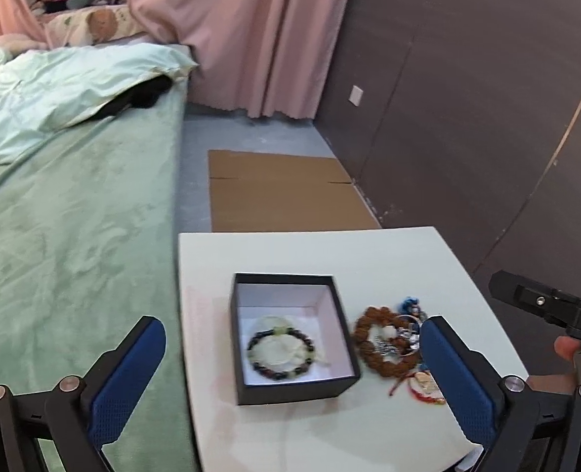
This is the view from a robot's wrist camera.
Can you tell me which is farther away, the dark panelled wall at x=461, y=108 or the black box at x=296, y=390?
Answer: The dark panelled wall sits farther back.
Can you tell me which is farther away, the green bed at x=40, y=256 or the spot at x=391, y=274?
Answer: The spot at x=391, y=274 sits farther back.
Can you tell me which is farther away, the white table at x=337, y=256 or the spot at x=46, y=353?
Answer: The white table at x=337, y=256 sits farther back.
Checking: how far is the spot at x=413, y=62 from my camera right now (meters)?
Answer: I'd say 0.994 meters.
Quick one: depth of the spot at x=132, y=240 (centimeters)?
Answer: Its depth is about 36.5 centimeters.
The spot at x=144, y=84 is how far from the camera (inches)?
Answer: 25.3 inches, roughly.
